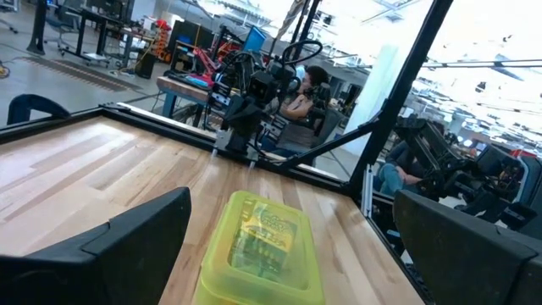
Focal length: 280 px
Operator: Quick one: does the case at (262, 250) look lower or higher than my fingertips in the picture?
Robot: In the picture, the case at (262, 250) appears lower than the fingertips.
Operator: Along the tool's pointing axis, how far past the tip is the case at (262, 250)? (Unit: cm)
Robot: I'd say 17.1 centimetres.
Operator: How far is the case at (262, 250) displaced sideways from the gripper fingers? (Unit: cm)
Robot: Something like 2.3 centimetres left.
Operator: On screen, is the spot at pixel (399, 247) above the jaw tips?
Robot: No.
